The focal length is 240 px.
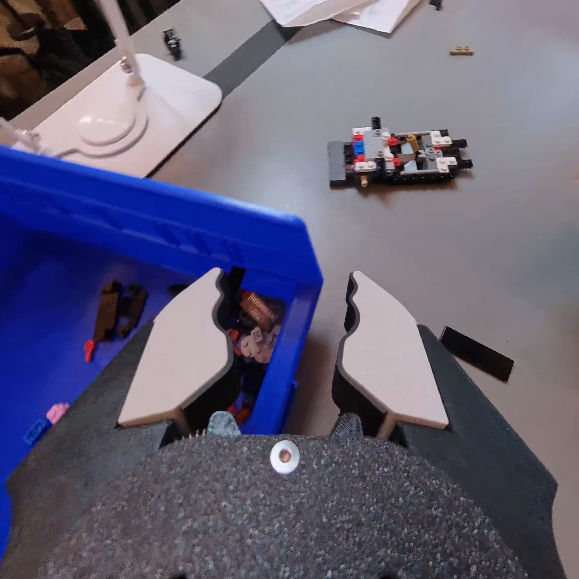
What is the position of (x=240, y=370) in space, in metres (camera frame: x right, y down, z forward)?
(-0.037, 0.061, 0.184)

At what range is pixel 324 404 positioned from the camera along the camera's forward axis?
0.176m

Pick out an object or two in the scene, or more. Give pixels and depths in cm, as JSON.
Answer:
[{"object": "flat grey table", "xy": [407, 250], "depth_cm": 20.7}, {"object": "partly built brick chassis", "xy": [398, 155], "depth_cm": 22.5}]

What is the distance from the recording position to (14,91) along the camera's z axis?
4.608 ft

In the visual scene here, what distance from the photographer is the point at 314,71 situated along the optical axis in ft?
0.935

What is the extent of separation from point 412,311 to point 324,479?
172 mm

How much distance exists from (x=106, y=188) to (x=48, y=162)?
0.033 metres

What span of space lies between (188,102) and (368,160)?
221 mm

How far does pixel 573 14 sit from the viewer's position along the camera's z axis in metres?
0.281

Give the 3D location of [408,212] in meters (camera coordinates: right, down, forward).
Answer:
(0.107, -0.069, 0.219)

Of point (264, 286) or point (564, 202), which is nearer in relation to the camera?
point (264, 286)

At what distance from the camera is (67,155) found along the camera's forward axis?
266mm

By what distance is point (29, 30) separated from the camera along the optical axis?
5.133 ft

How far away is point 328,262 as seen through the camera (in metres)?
0.210

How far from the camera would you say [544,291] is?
0.188 metres

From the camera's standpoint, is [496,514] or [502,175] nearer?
[496,514]

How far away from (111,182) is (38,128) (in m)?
0.285
